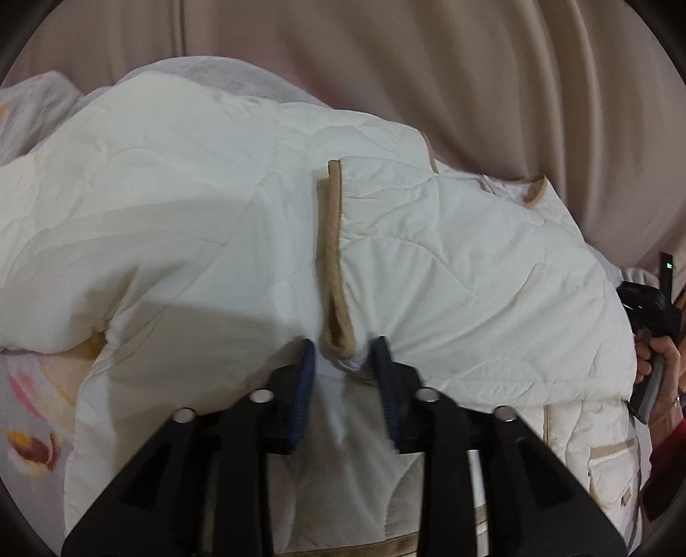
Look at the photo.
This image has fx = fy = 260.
Compute the norm of the vector from the spot at pixel (392,366) to the spot at pixel (498,88).
A) 59.4cm
B) 128.0cm
C) 12.8cm
D) 27.6cm
Answer:
D) 27.6cm
Can you measure the spot at pixel (377,106) to the spot at pixel (296,400)?
A) 27.7cm
B) 131.4cm
C) 12.7cm
D) 60.4cm
Answer:
A) 27.7cm
Depth difference? the spot at pixel (392,366) vs. the spot at pixel (296,400).
A) 1.1cm
B) 0.6cm
C) 2.1cm
D) 4.2cm
Answer:
C) 2.1cm
What's the depth of the spot at pixel (498,88) in this frame?
A) 8.3cm
B) 17.7cm
Answer:
B) 17.7cm
